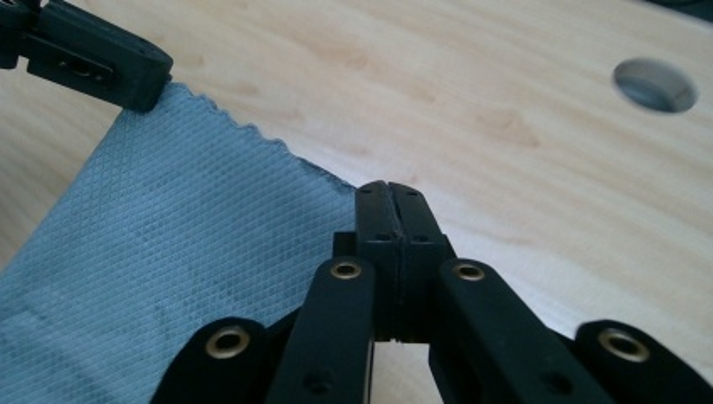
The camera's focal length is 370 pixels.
**Question:** Checking: how far is the surface at x=542, y=241 from the surface at x=517, y=177?
**Answer:** 1.5 inches

**Question:** Can you estimate how far the surface at x=172, y=46 is from the cloth near x=167, y=244?
**Answer:** 7.4 inches

**Question:** Tell me the distance from the camera to the surface at x=169, y=147.
**Answer:** 5.0 inches

**Question:** What depth would a depth sensor at the camera report for the cloth near x=167, y=244?
**Answer:** 5.1 inches

**Question:** How far back from the lens is the surface at x=372, y=27?
**Answer:** 10.4 inches

**Question:** Which lies at the greater depth: the surface at x=195, y=236 or the surface at x=542, y=241?
**Answer:** The surface at x=542, y=241

